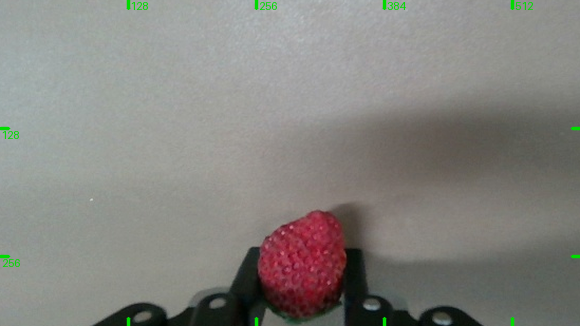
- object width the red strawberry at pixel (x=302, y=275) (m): 0.03
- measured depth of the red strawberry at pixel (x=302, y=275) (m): 0.13
